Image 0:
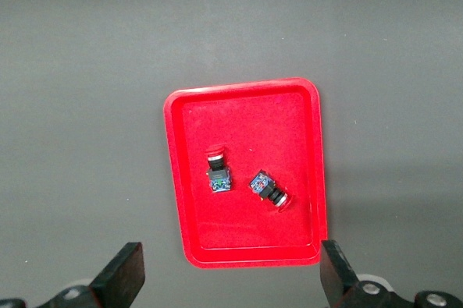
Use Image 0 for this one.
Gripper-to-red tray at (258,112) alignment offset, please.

2.0 cm right and 9.0 cm up

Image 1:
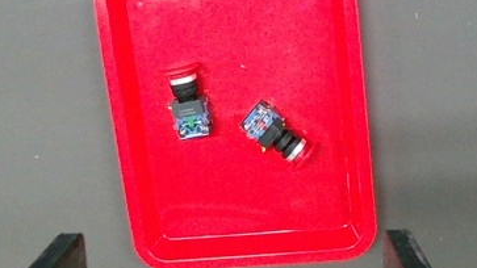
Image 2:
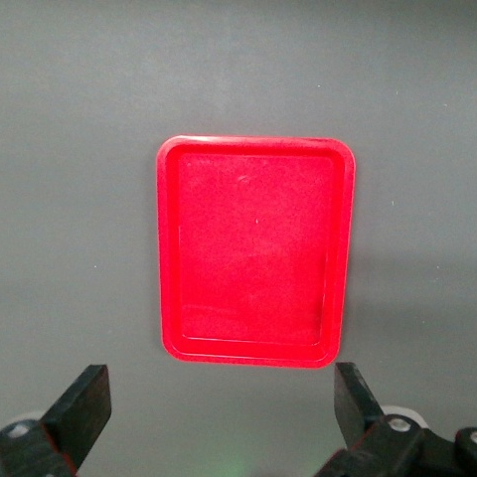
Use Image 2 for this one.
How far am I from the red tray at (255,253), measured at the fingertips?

40.4 cm

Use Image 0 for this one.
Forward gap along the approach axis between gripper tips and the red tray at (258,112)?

37.7 cm

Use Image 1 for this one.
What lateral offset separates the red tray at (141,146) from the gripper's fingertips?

13.2 cm left

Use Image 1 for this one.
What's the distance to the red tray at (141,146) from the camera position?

56.2 cm

